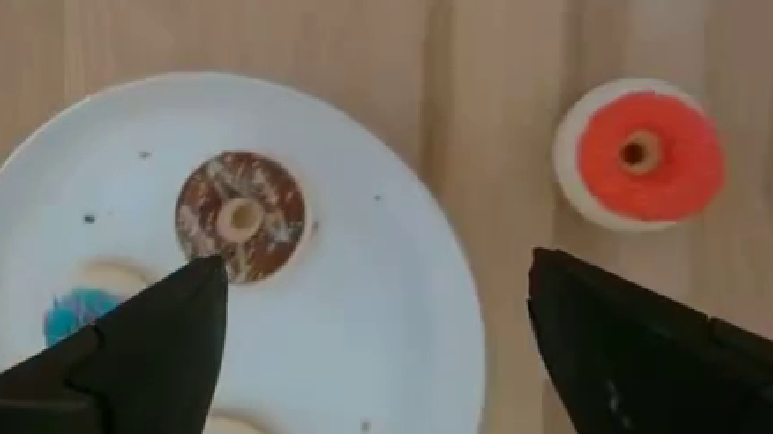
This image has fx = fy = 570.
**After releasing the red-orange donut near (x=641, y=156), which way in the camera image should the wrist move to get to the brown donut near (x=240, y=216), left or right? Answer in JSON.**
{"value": "left"}

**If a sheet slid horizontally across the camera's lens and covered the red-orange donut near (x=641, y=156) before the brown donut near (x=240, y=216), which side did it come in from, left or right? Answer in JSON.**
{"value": "right"}

